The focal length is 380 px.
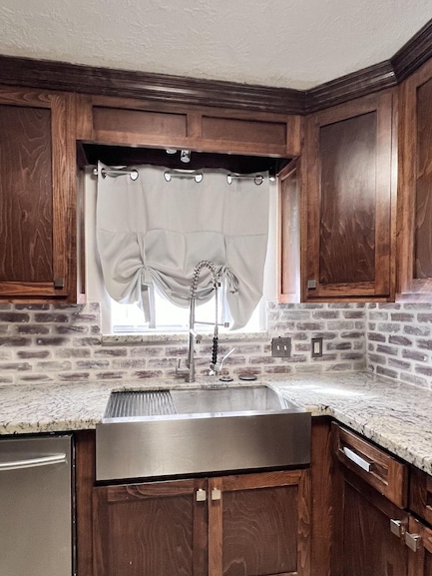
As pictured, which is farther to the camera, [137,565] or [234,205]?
[234,205]

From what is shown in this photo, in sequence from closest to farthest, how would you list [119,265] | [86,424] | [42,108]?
1. [86,424]
2. [42,108]
3. [119,265]

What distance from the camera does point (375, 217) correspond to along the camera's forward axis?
182 centimetres

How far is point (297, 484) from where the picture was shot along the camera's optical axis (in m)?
1.60

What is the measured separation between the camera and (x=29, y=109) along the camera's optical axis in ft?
5.59

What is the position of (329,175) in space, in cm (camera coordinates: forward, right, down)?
(194, 55, -54)

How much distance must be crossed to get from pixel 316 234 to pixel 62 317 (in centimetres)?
140

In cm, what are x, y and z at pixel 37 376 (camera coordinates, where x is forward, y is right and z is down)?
(193, -96, 48)

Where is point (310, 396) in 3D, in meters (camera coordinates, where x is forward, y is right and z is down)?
(1.77, 0.44, 0.52)

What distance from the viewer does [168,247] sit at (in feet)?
6.94

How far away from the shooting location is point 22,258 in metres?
1.68

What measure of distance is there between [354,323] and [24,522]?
199cm

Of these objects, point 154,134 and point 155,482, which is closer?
point 155,482

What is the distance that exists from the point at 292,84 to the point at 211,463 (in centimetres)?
179

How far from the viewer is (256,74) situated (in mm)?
1826

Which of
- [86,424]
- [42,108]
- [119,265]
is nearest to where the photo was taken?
[86,424]

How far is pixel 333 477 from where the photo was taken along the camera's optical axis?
162cm

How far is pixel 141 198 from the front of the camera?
6.88 ft

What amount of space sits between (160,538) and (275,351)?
3.82 feet

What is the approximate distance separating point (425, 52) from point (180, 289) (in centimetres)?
148

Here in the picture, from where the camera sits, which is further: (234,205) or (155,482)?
(234,205)

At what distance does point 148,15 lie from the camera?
144 cm

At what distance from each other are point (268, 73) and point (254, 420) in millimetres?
1556
